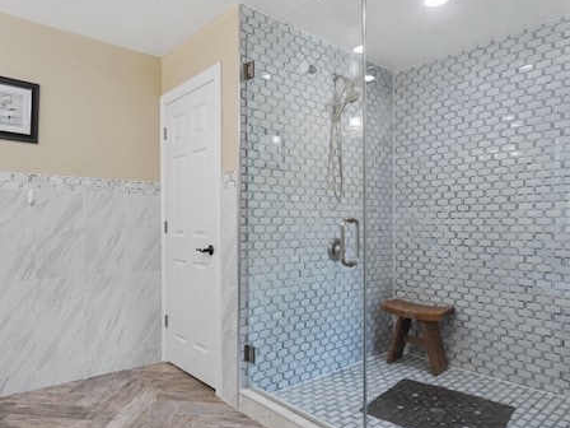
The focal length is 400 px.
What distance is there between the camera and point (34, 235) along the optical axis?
8.52 feet

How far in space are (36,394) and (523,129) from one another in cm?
361

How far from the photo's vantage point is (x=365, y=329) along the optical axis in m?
2.69

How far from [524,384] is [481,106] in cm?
185

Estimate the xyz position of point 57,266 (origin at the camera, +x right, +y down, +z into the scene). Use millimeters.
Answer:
(-1571, 365, 2685)

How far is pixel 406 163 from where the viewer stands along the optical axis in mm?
3004

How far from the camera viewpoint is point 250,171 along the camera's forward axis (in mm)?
2556

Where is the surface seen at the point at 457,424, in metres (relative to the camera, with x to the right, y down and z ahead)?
(0.91, 1.11, 2.14)

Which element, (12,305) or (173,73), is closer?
(12,305)

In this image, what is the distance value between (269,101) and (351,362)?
1843 millimetres

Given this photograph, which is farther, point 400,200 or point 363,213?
point 400,200

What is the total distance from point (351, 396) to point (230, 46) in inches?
91.0

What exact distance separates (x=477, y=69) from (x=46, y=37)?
9.71 ft

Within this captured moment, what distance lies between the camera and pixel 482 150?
284 cm

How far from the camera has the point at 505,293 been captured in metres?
2.73

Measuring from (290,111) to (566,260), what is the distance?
1926 mm

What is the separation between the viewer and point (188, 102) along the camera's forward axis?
292 centimetres

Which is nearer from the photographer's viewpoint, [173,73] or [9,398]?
[9,398]

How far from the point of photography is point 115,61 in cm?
300

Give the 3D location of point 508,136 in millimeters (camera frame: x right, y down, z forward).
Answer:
(1471, -507, 2747)

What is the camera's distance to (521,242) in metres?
2.68
